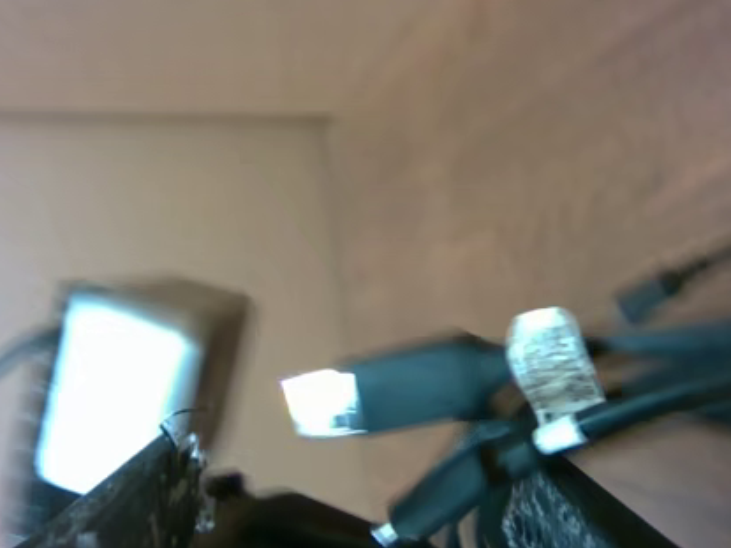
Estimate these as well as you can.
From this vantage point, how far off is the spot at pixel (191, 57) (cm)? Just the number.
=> 67.0
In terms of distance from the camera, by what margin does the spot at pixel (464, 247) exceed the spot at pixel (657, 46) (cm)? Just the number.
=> 23.6
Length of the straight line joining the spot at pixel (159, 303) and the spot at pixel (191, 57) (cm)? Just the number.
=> 63.9
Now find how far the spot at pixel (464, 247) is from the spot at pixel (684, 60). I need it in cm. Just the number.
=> 28.0
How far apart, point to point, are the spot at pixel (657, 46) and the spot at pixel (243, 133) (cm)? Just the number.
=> 72.3
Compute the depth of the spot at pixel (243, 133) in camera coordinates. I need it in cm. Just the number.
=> 94.1
